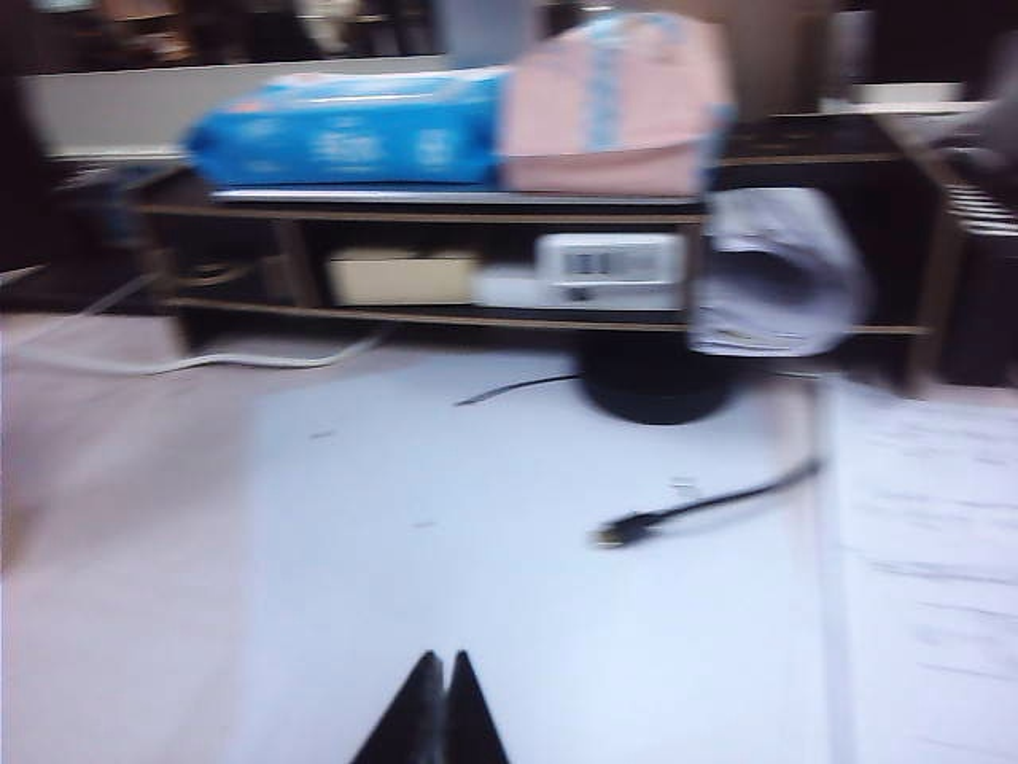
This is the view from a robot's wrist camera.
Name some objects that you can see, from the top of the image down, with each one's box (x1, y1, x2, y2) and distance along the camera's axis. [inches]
pink tissue package: [499, 13, 735, 196]; 14.7 in
blue wipes package: [185, 67, 504, 186]; 16.1 in
black desk shelf: [134, 115, 940, 376]; 18.3 in
white paper sheet: [690, 188, 870, 357]; 15.6 in
white electronic device: [536, 232, 686, 288]; 16.3 in
beige cardboard box: [328, 247, 477, 306]; 18.1 in
black round base: [579, 334, 735, 425]; 16.3 in
white paper sheet: [227, 353, 822, 764]; 13.8 in
white paper sheet: [829, 384, 1018, 764]; 13.4 in
black cable: [595, 458, 821, 548]; 12.7 in

